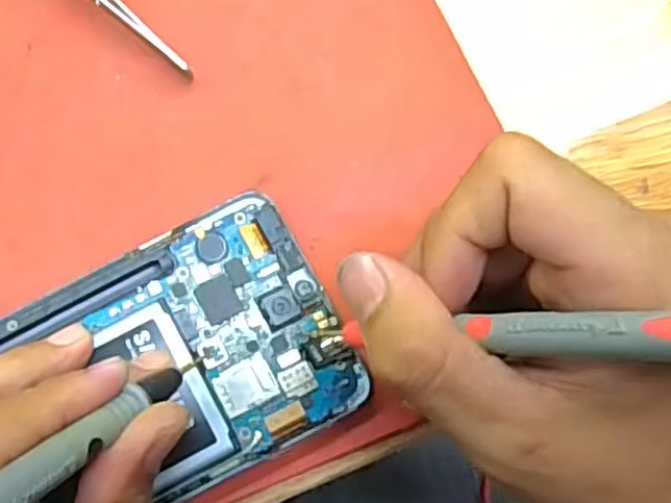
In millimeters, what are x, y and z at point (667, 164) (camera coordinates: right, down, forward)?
(109, -30, 278)

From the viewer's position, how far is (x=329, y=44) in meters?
0.26

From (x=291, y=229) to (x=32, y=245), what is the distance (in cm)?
8.8

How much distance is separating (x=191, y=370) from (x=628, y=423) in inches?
4.52

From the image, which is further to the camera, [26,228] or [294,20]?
[294,20]

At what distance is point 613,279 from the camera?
16.8 centimetres

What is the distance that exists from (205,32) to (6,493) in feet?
0.56

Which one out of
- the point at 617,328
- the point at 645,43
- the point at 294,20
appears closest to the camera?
the point at 617,328

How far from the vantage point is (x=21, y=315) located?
0.21 m

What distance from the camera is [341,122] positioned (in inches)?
9.90

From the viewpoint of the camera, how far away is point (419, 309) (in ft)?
0.59

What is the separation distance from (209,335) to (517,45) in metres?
0.15

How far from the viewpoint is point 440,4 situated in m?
0.27

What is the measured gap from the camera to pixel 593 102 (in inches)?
10.82

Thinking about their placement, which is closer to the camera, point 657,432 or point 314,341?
point 657,432

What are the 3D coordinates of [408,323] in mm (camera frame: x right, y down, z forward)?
(15, 17, 177)

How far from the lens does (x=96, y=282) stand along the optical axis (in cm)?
21.8

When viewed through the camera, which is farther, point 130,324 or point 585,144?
point 585,144

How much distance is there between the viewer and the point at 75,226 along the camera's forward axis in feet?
0.74

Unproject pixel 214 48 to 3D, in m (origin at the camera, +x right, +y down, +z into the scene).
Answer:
(-0.044, -0.072, 0.245)

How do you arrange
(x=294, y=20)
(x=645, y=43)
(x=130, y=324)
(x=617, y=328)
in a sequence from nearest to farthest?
1. (x=617, y=328)
2. (x=130, y=324)
3. (x=294, y=20)
4. (x=645, y=43)

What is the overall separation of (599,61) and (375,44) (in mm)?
79

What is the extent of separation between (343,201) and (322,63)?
5.1cm
